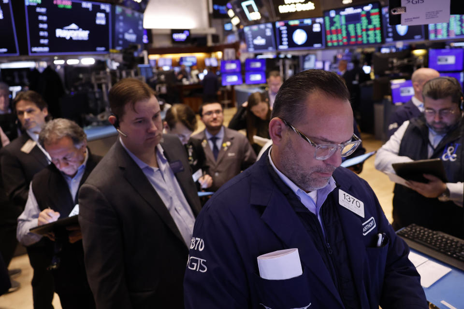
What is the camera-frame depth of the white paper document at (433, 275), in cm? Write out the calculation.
Edge pixels: (423, 287), (449, 267)
Real size across the view ≈ 15.2 cm
Size in pixels = √((449 − 423)² + (287 − 267)²) = 33 px
Focal length ≈ 360 px
Distance from the camera = focal length × real size ÷ size in pixels = 360 × 15.2 ÷ 33 = 165.8 cm
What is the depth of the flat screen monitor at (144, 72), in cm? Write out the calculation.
Edge pixels: (138, 71), (153, 72)
Real size across the view ≈ 27.4 cm
Size in pixels = √((153 − 138)² + (72 − 71)²) = 15 px
Distance from the camera = focal length × real size ÷ size in pixels = 360 × 27.4 ÷ 15 = 657.6 cm
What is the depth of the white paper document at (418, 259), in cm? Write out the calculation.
Edge pixels: (409, 252), (428, 260)
Real size across the view ≈ 10.1 cm
Size in pixels = √((428 − 409)² + (260 − 252)²) = 21 px
Distance from the camera = focal length × real size ÷ size in pixels = 360 × 10.1 ÷ 21 = 173.1 cm
